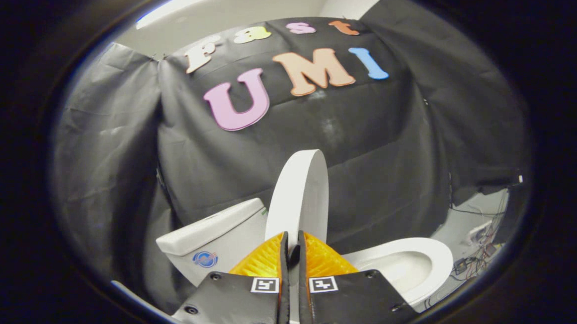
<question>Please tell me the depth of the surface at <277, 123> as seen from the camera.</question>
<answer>The camera sees the surface at <277, 123> at a depth of 25.8 in.</answer>
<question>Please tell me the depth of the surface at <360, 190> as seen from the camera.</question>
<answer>The camera sees the surface at <360, 190> at a depth of 25.1 in.</answer>
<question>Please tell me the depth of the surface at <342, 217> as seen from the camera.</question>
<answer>The camera sees the surface at <342, 217> at a depth of 24.7 in.</answer>
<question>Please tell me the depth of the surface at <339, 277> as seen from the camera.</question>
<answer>The camera sees the surface at <339, 277> at a depth of 2.4 in.</answer>
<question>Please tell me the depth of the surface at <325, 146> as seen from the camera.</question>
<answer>The camera sees the surface at <325, 146> at a depth of 25.6 in.</answer>
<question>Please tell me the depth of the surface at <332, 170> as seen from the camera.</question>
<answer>The camera sees the surface at <332, 170> at a depth of 25.3 in.</answer>
